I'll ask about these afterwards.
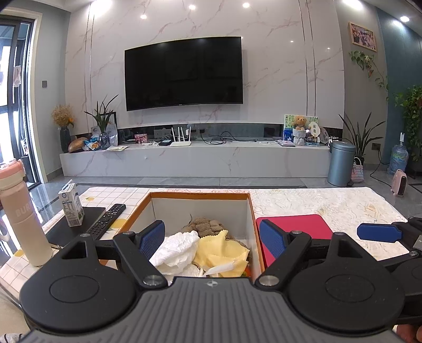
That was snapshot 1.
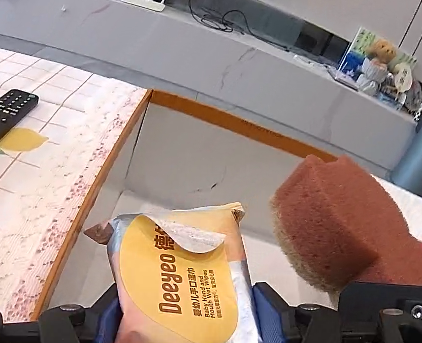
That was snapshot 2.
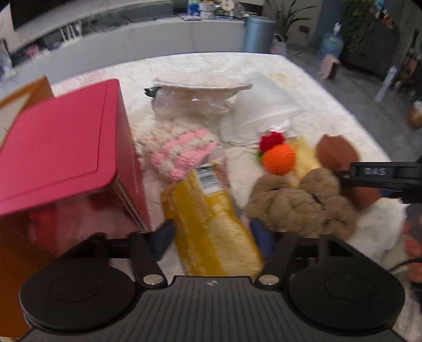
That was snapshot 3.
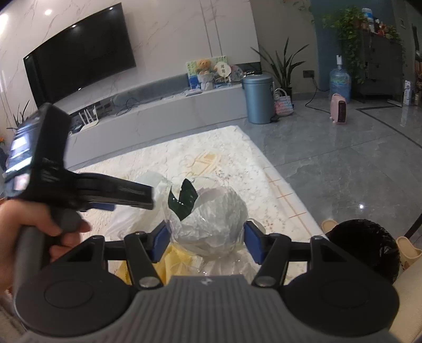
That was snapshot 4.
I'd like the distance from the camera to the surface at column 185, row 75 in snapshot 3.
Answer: Its depth is about 21 cm.
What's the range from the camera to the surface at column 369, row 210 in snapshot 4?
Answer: Approximately 64 cm.
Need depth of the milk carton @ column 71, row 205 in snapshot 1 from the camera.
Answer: Approximately 42 cm.
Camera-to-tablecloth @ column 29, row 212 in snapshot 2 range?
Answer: It's roughly 30 cm from the lens.
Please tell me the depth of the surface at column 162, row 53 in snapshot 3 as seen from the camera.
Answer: 135 cm from the camera.
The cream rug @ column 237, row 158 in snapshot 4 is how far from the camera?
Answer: 41 cm.
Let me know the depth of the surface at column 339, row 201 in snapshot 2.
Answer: Its depth is about 14 cm.
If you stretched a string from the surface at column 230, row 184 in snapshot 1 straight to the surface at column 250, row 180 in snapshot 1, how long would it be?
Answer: It comes to 20 cm.
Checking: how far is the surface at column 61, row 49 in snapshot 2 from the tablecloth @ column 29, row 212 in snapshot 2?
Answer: It comes to 160 cm.
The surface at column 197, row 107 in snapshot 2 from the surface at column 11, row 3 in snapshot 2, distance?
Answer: Somewhere around 173 cm.
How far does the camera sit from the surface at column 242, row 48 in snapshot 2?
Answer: Maybe 164 cm.
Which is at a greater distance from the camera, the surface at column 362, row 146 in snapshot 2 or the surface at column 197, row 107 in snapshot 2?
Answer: It's the surface at column 362, row 146 in snapshot 2.
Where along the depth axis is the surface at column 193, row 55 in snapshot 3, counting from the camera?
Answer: 45 cm, roughly.
